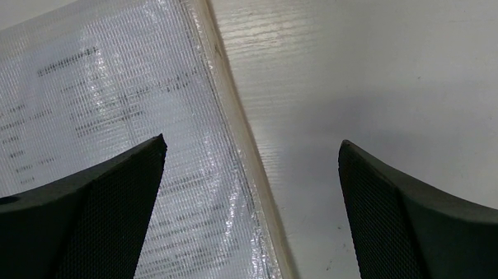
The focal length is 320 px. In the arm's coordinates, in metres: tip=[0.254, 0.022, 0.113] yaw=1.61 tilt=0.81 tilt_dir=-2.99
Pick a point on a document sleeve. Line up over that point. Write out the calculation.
Document sleeve: at (107, 121)
Where the gripper would land: (272, 118)
Offset right in the picture ≈ -0.137 m
Offset up in the picture ≈ -0.006 m
Picture right, in the arm's axes = (cos(yaw), sin(yaw)) = (cos(1.61), sin(1.61)) = (-0.039, 0.999)
Picture up, in the arm's axes = (-sin(yaw), cos(yaw)) = (-0.999, -0.039)
Move = offset right * picture right + offset up * picture up = -0.137 * (-0.039, 0.999) + (-0.006) * (-0.999, -0.039) = (0.011, -0.137) m
New position = tip + move = (0.254, 0.022) + (0.011, -0.137) = (0.265, -0.115) m
Length of the move = sqrt(0.011^2 + (-0.137)^2) = 0.137 m
Lined up before moving (within 0.02 m)? 0.137 >= 0.02, so no
